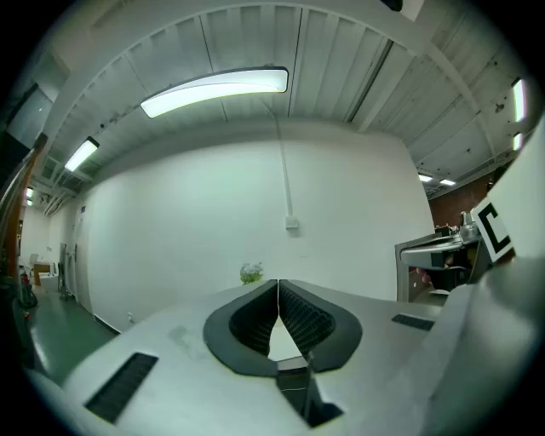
[INFO] camera depth of pixel (250, 146): 114.0cm.
[INFO] closest between pixel (345, 271) and pixel (243, 103): Pixel (345, 271).
[INFO] front-most of pixel (381, 268), pixel (232, 136): Pixel (381, 268).
[INFO] sensor-to-pixel (356, 123) distance: 124.4cm.
